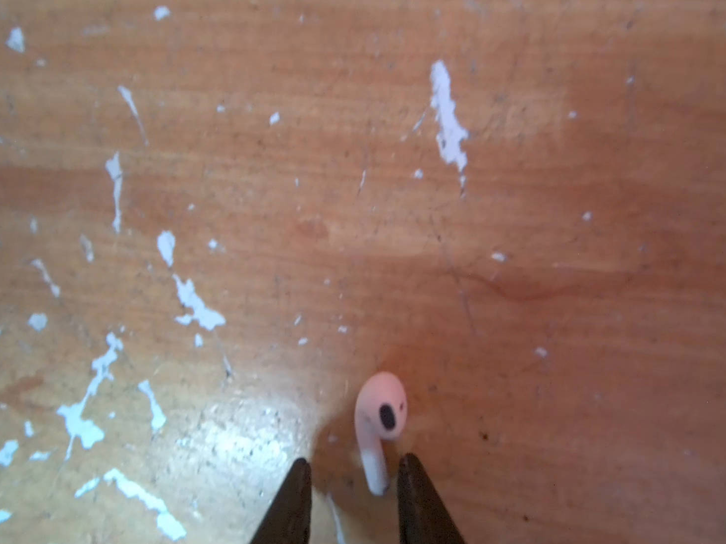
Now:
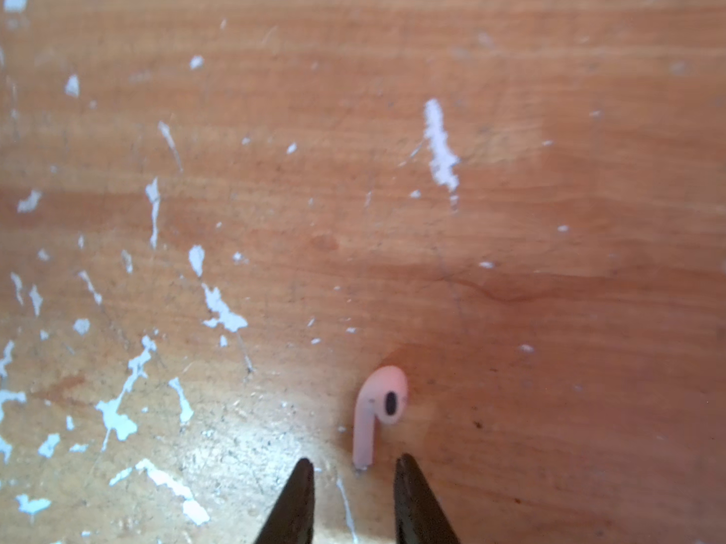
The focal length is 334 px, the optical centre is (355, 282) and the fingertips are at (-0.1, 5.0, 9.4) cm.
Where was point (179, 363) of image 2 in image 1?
[149, 364]
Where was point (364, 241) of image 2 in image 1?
[358, 228]
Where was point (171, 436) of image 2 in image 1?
[142, 444]
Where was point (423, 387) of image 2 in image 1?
[424, 394]
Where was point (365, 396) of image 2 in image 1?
[359, 403]
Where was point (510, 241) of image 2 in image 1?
[526, 230]
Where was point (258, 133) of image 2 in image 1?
[236, 99]
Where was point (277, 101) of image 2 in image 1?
[257, 60]
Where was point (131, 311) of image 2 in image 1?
[93, 305]
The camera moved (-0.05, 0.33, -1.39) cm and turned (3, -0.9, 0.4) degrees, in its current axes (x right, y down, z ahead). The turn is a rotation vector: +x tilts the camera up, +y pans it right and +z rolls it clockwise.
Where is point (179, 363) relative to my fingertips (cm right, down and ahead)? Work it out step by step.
Same point in image 1: (149, 364)
Lens distortion: small
Without the rotation = (149, 364) rotated by (-3, 0.9, -0.4) degrees = (154, 383)
Disparity in x = 154 - 179 = -25 px
Pixels from centre = 154 - 355 = -201 px
Depth = (focal length * move right - pixels from centre * move ahead) / disparity = (334 * (-0.05) - (-201) * (-1.39)) / (-25) = (-16.7 - 279.39) / (-25) = -296.09 / (-25) = 11.8 cm
Right of the camera ~ -6.2 cm
Down from the camera ~ 2.7 cm
From the fingertips = (right, down, depth) - fingertips = (-6.2, 2.7, 11.8) - (-0.1, 5.0, 9.4) = (-6.1, -2.3, 2.4) cm
If I closed now, would that point be between the fingertips? no
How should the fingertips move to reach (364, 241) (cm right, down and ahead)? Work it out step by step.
Same point in image 1: (358, 228)
Lens distortion: small
Without the rotation = (358, 228) rotated by (-3, 0.9, -0.4) degrees = (363, 246)
Disparity in y = 246 - 241 = 5 px, too small to triangulate
Estimated depth ~ 11.2 cm
Right of the camera = (x - centre x) * depth / focal length = (364 - 355) * 11.2 / 334 = 0.3 cm
Down from the camera = (y - centre y) * depth / focal length = (241 - 282) * 11.2 / 334 = -1.4 cm
From the fingertips = (right, down, depth) - fingertips = (0.3, -1.4, 11.2) - (-0.1, 5.0, 9.4) = (0.4, -6.4, 1.8) cm
If I closed now, would that point be between the fingertips? no
